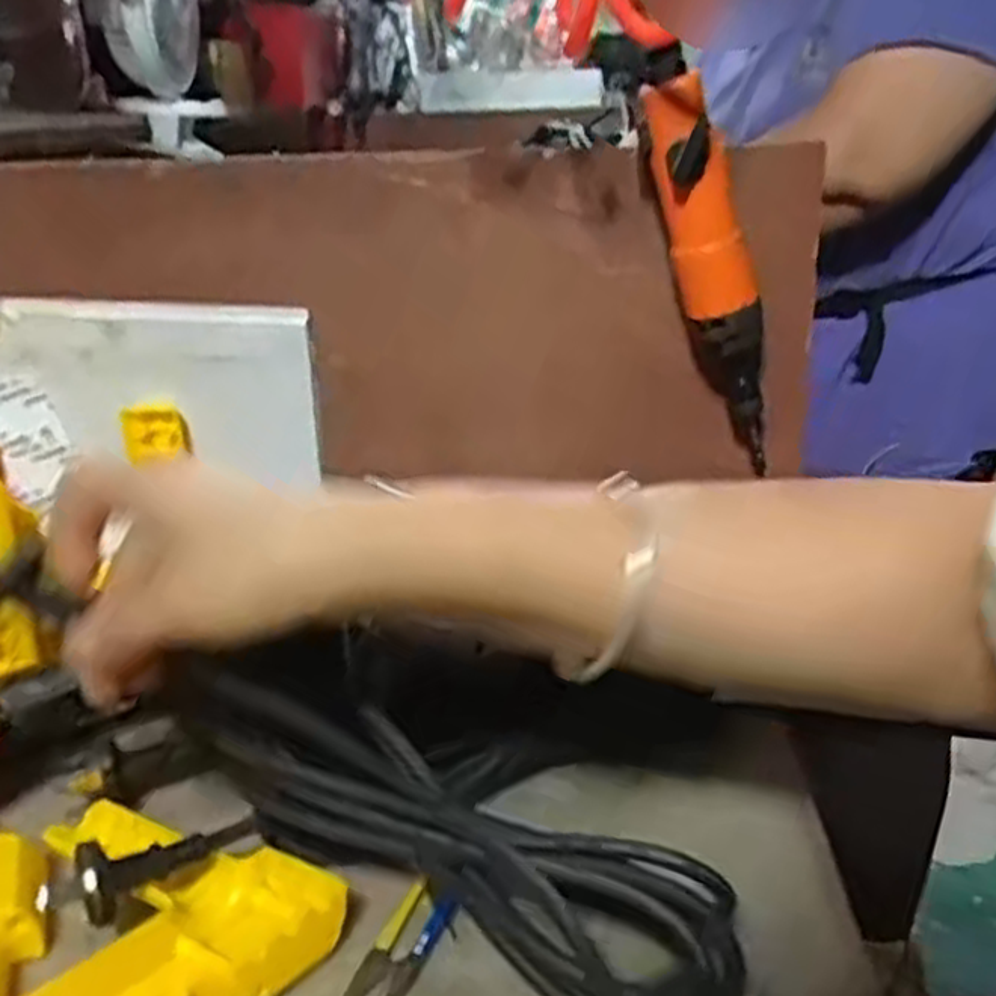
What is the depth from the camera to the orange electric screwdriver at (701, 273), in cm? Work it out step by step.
Edges: (665, 81), (760, 473)
Physical size across the line of sight ≈ 21.6 cm
Apparent size = √((760 − 665)² + (473 − 81)²) = 403 px
Focal length ≈ 1050 px
Depth = focal length × physical size ÷ apparent size = 1050 × 21.6 ÷ 403 = 56.3 cm
